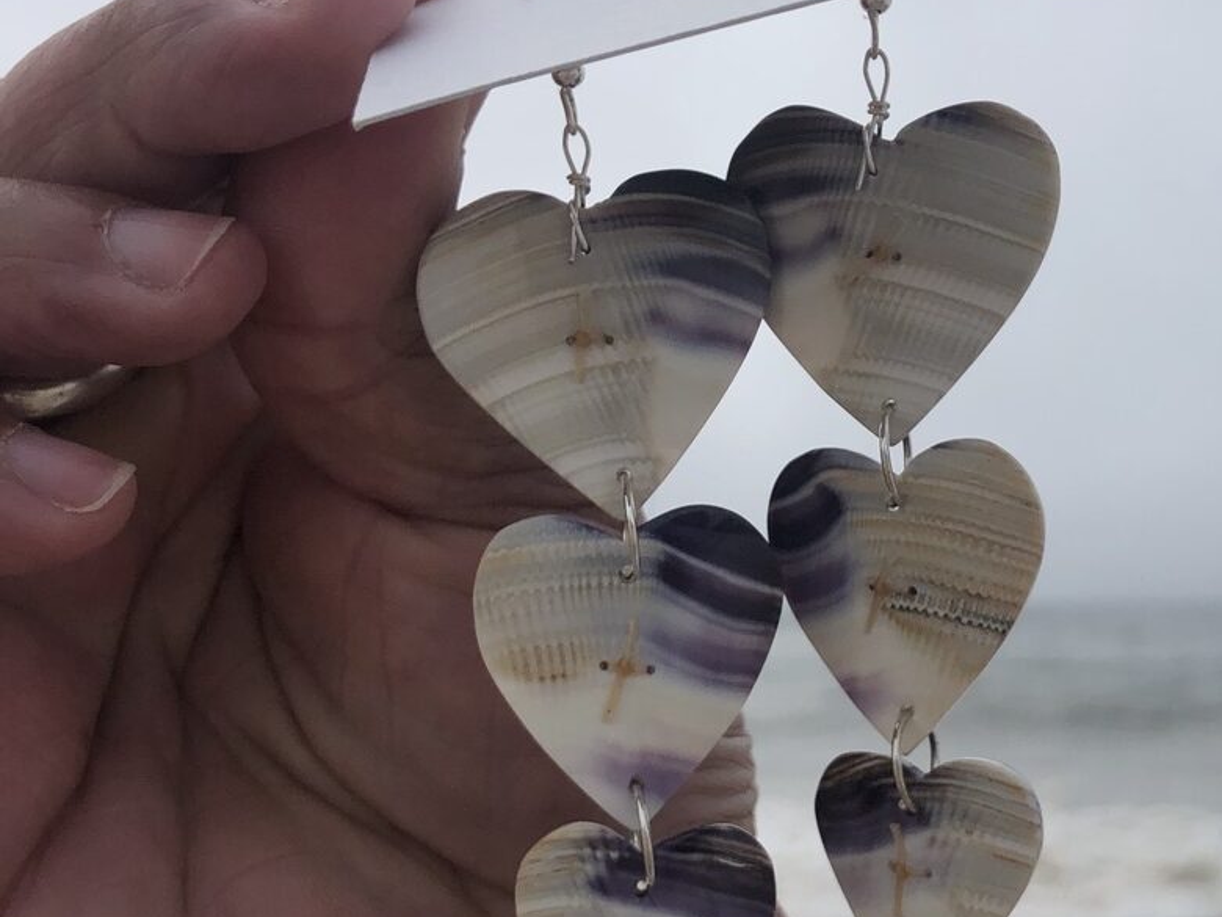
Range to the wampum shell heart seen at (x=600, y=322)?
A. 26.1 cm
B. 17.3 cm
C. 11.5 cm
D. 39.4 cm
B.
What's the camera depth reading for point (x=730, y=632)?
A. 11.7 cm
B. 17.3 cm
B.
distance from camera to the dangling earring seen at (x=614, y=576)?
A. 76.4 cm
B. 36.1 cm
C. 17.1 cm
D. 161.6 cm
C.
How far is the wampum shell heart seen at (x=600, y=322) located from the dangling earring seen at (x=614, y=576)?
A. 1.9 cm
B. 3.6 cm
A.
